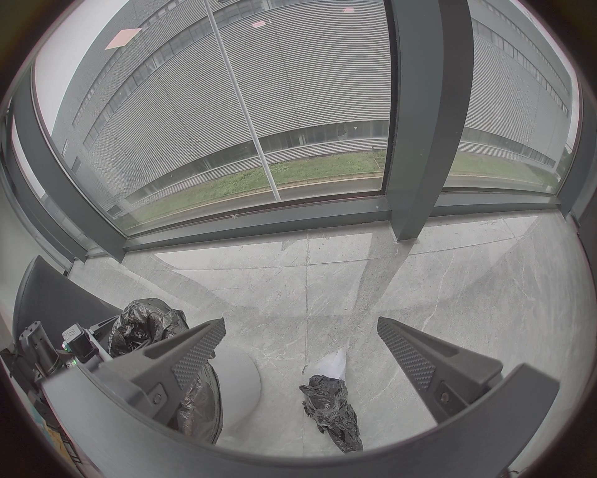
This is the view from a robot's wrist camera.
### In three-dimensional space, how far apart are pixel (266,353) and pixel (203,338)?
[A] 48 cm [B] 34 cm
B

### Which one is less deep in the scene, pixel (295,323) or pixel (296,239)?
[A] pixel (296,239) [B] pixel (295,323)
B

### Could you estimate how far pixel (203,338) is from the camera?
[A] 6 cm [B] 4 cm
A

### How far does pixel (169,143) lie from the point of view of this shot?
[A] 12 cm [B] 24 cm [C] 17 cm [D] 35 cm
D

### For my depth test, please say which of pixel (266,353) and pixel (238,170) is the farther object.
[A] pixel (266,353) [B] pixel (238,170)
B

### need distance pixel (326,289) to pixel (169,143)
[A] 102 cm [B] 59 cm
B

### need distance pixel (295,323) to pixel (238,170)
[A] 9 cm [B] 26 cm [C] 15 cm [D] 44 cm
D

